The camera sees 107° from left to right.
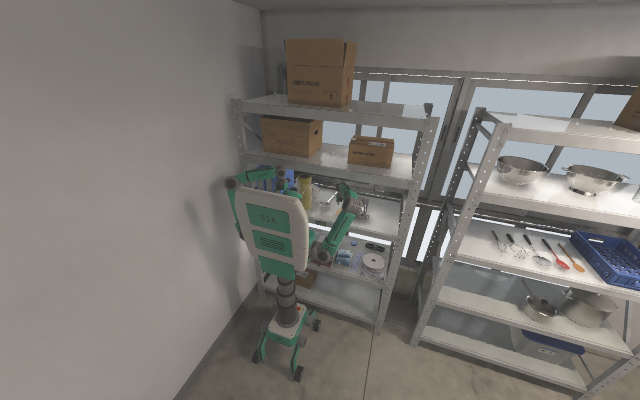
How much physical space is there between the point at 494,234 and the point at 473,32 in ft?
4.569

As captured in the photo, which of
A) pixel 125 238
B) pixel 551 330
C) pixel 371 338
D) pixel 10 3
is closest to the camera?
pixel 10 3

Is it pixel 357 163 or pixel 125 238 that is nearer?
pixel 125 238

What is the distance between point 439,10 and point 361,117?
2.913 feet

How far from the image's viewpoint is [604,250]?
1.692m

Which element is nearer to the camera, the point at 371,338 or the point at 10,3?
the point at 10,3

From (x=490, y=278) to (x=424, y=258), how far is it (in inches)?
21.26

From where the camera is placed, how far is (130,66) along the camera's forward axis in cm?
107.1

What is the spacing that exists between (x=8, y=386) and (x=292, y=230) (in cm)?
121.6

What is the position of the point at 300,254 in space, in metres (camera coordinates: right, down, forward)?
(-0.115, 0.322, 1.407)

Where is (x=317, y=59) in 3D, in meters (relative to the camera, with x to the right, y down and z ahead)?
(-0.015, -0.846, 1.434)

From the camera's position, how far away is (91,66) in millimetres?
941

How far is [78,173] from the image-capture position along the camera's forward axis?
3.171ft

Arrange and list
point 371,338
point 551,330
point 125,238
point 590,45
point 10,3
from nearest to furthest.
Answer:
point 10,3 < point 125,238 < point 590,45 < point 551,330 < point 371,338

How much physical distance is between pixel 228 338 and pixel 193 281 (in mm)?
886

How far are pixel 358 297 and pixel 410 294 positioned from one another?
685 millimetres

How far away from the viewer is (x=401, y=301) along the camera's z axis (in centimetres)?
264.6

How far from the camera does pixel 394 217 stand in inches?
76.16

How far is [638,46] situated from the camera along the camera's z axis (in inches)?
51.87

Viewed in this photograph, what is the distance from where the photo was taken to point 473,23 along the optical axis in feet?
4.881

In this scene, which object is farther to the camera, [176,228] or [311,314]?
[311,314]

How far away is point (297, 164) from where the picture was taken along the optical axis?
5.554ft

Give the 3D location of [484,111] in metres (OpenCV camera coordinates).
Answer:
(1.120, -0.603, 1.622)
